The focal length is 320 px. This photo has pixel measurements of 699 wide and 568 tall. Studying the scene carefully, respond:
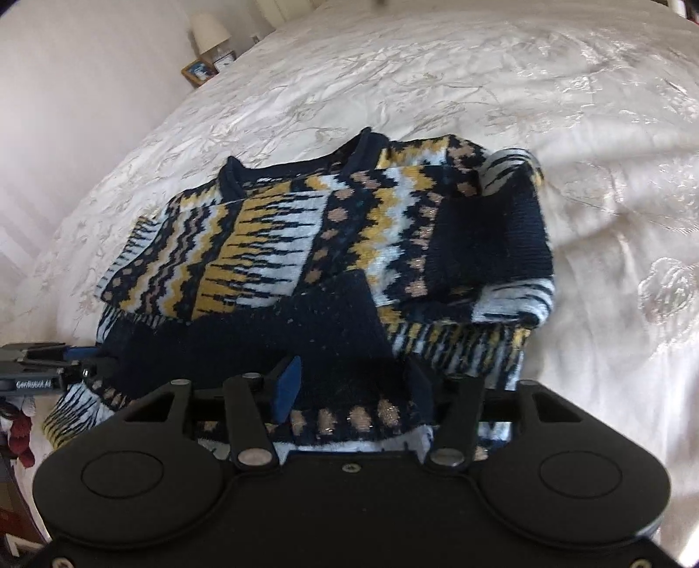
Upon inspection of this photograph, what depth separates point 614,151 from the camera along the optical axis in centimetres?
16.3

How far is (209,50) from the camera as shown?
132.7 centimetres

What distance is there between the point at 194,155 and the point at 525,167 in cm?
47.0

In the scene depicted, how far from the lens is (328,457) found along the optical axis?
0.06 metres

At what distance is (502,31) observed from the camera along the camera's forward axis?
38.2cm

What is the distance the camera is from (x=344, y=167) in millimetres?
236

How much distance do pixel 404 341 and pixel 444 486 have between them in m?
0.10

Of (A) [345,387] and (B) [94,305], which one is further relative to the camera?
(B) [94,305]

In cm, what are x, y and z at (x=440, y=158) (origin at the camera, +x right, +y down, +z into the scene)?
(6.1, -8.7, 20.7)

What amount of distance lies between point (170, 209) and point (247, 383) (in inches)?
13.01

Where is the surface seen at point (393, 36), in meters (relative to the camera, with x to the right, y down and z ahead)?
(0.088, -0.515, 0.524)

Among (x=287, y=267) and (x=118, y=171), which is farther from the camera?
(x=118, y=171)

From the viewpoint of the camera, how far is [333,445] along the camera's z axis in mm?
127

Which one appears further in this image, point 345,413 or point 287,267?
point 287,267

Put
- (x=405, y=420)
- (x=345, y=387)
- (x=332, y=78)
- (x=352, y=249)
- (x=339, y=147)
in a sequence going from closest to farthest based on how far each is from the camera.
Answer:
(x=405, y=420) < (x=345, y=387) < (x=352, y=249) < (x=339, y=147) < (x=332, y=78)

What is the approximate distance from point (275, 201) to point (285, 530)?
0.23 m

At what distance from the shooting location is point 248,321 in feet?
0.60

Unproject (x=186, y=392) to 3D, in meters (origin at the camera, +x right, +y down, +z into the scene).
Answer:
(-0.046, 0.030, 0.080)

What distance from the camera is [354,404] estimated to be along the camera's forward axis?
0.14 metres

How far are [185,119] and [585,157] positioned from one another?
0.84 metres

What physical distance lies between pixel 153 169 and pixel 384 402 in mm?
613

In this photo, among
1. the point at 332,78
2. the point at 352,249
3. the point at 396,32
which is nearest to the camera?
the point at 352,249

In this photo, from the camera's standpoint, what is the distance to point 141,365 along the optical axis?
0.20m
